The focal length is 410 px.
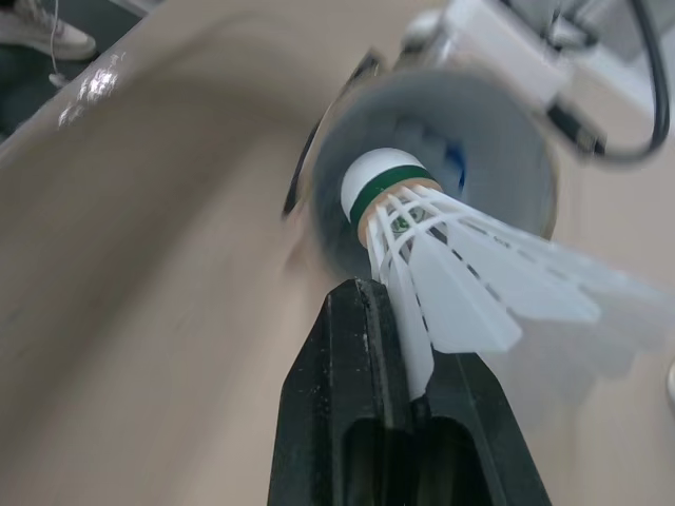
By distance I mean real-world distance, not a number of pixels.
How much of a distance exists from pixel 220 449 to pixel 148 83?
205 millimetres

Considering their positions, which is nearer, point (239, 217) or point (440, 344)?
point (440, 344)

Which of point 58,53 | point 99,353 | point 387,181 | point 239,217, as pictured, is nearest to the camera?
point 387,181

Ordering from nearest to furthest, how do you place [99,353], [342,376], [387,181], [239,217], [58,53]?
[342,376]
[387,181]
[99,353]
[239,217]
[58,53]

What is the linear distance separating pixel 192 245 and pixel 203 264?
0.038ft

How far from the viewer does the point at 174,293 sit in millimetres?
195

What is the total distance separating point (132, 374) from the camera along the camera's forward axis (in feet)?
0.57

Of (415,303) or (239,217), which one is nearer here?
(415,303)

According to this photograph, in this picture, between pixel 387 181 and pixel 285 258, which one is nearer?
pixel 387 181

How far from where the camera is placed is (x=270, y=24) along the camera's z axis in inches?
12.10

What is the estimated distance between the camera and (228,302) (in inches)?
8.05

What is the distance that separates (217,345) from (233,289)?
2.9 centimetres

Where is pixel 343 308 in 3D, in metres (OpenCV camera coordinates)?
(0.001, 0.010, 0.071)

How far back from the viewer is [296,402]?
0.06 metres

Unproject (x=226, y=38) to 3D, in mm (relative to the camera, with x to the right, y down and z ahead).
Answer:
(-77, -148, 282)

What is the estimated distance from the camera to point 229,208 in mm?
227

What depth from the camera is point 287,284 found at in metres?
0.22

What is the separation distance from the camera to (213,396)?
0.18m

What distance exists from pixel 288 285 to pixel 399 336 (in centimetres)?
15.8

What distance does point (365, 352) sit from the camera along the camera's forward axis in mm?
63

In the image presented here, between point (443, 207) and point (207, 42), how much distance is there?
248 mm

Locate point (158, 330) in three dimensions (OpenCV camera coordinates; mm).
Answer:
(-81, 35, 185)

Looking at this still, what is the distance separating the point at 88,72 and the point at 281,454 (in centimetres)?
24.9
